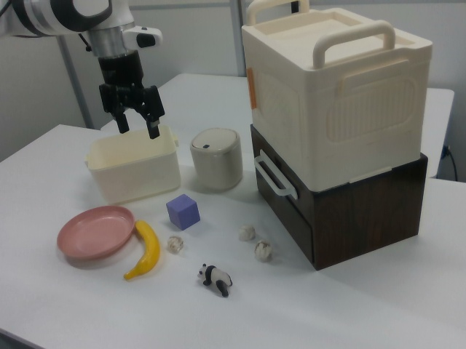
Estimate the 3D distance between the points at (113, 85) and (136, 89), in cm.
4.3
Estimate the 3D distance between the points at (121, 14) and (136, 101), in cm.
15.8
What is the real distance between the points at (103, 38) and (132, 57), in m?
0.061
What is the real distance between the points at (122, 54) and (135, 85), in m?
0.059
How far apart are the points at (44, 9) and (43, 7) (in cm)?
0.2
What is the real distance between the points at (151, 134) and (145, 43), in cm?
17.2
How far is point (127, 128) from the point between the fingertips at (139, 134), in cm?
4.4
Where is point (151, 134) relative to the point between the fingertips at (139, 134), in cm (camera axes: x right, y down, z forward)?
3.1, 0.5, -4.0
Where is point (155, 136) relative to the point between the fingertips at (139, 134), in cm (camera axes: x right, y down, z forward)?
4.0, 0.8, -3.8
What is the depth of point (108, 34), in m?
0.771
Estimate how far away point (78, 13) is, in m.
0.684
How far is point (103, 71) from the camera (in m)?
0.821
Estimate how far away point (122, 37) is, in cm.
78.2
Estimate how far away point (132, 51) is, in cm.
81.9
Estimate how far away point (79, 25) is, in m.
0.698
